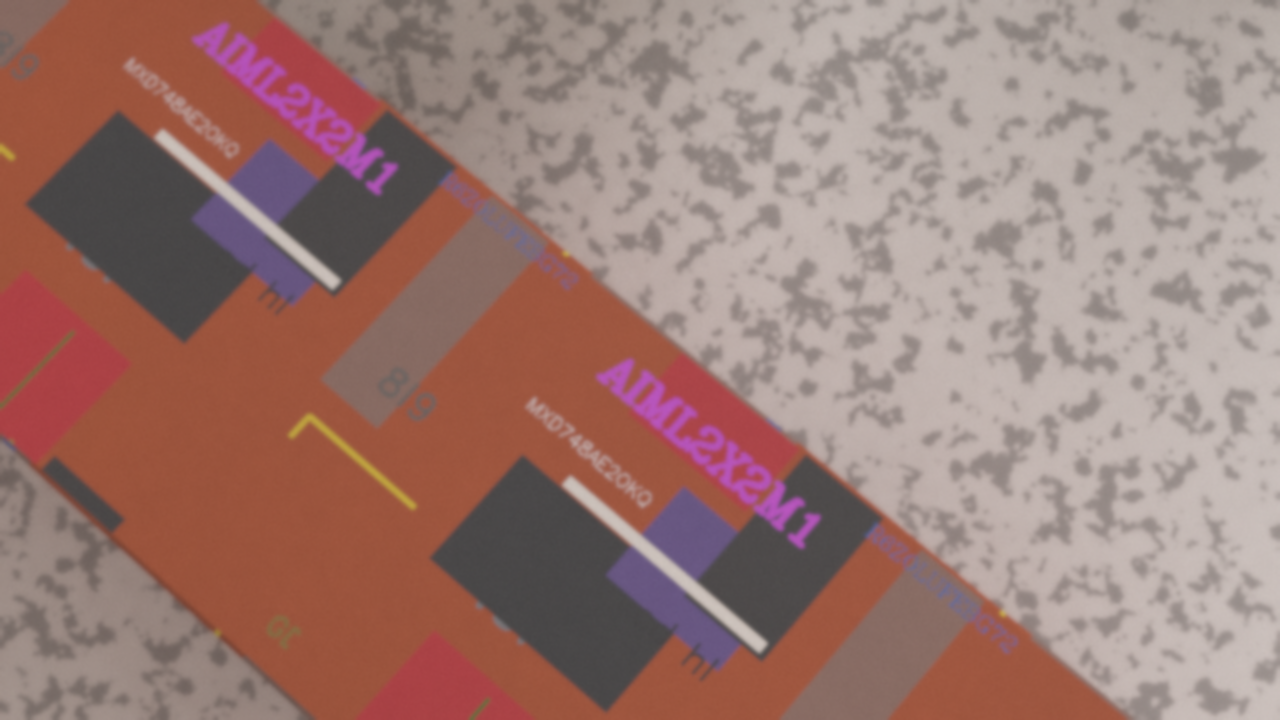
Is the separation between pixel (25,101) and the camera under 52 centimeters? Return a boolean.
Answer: True
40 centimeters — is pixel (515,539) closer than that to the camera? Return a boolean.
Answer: True
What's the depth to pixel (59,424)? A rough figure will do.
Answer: Around 29 centimeters.
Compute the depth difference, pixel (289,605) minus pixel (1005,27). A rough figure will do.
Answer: Around -9 centimeters.
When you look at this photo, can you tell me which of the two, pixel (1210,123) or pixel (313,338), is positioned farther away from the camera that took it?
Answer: Pixel (1210,123).
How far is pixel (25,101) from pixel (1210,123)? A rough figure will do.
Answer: Around 20 centimeters.
